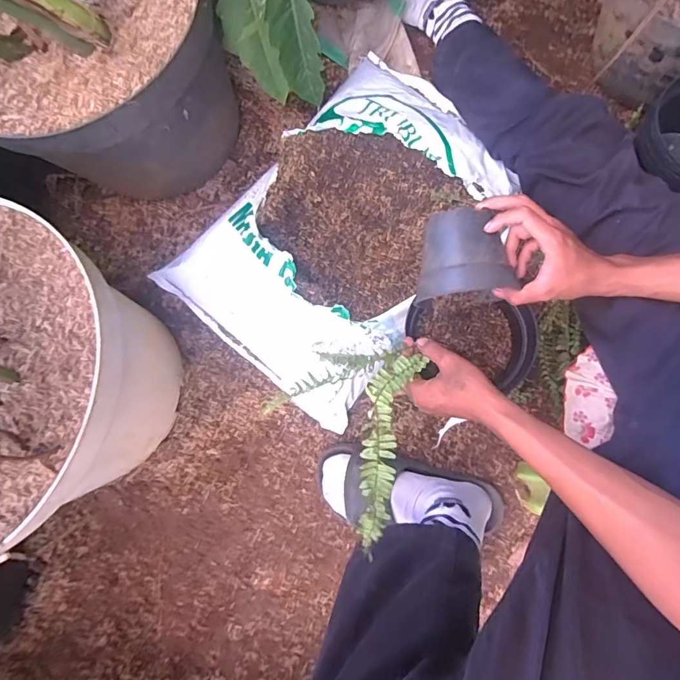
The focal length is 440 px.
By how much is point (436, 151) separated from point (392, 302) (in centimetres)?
23.9

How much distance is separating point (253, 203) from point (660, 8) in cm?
62.5

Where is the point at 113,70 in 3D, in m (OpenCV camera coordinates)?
(-0.263, -0.320, 0.527)

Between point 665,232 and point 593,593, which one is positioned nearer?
point 593,593

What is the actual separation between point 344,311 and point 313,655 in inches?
18.51

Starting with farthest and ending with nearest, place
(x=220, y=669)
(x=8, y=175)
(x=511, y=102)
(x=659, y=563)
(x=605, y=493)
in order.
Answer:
(x=8, y=175)
(x=220, y=669)
(x=511, y=102)
(x=605, y=493)
(x=659, y=563)

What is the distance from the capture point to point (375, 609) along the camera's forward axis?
0.42 meters

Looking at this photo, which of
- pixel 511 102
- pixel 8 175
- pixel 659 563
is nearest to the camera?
pixel 659 563

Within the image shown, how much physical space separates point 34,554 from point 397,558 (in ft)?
1.86

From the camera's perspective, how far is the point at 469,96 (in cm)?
63.4

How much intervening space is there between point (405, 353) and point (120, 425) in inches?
13.41

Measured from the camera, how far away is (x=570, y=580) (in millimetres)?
336

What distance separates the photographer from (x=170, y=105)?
0.57 metres

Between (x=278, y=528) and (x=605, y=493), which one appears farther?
(x=278, y=528)

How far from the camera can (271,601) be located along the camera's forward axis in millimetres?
680

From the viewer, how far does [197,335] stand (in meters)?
0.76

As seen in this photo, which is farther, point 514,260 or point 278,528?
point 278,528

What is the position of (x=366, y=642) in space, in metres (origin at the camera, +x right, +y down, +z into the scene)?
(0.025, 0.236, 0.378)

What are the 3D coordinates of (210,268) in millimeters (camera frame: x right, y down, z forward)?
(-192, -115, 699)

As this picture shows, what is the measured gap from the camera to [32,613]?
74.5cm

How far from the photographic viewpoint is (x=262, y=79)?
0.66 meters

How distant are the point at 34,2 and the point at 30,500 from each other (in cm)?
49.2

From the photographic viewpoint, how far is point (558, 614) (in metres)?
0.32
